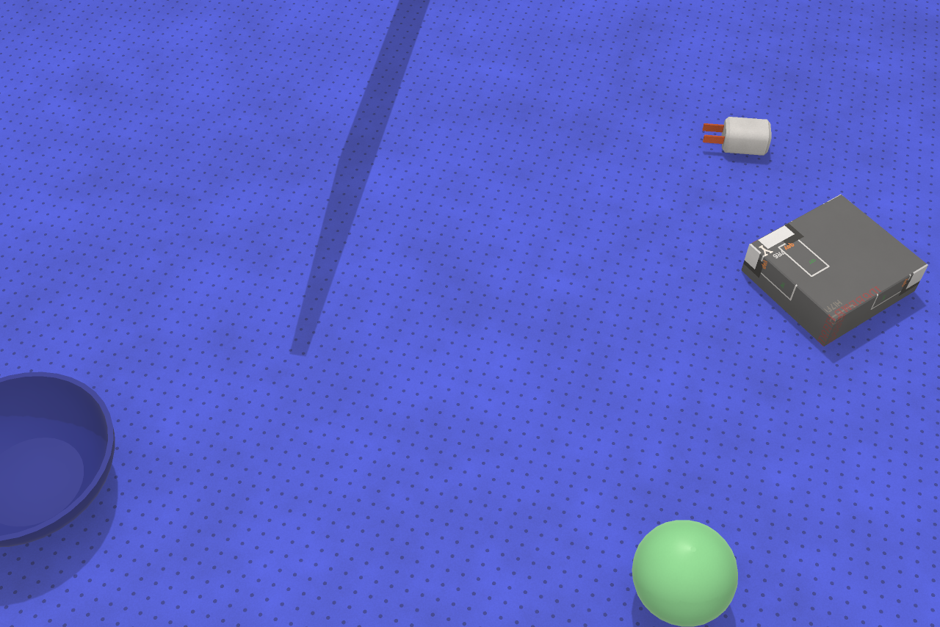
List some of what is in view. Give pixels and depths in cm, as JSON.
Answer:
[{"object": "ball", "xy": [684, 573], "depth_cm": 51.8}, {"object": "box", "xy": [833, 269], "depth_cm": 67.2}]

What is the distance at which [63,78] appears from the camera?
0.833 meters

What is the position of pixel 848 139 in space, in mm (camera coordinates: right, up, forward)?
(285, 131, 790)

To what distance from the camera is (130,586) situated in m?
0.567

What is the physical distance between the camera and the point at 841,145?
0.785 meters

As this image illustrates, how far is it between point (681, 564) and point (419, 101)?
1.438 feet

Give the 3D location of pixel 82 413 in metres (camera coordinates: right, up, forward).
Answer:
(-0.227, -0.059, 0.616)

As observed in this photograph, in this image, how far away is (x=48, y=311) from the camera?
686 mm

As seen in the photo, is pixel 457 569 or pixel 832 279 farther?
pixel 832 279

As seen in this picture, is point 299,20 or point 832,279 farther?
point 299,20

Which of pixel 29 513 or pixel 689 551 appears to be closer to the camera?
pixel 689 551

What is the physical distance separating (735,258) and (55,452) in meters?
0.451

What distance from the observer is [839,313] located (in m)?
0.650

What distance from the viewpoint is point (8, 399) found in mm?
616

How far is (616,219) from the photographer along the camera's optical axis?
2.419 feet

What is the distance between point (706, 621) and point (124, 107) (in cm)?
57.2

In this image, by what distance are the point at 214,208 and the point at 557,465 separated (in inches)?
12.31

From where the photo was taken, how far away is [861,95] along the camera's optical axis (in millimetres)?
821
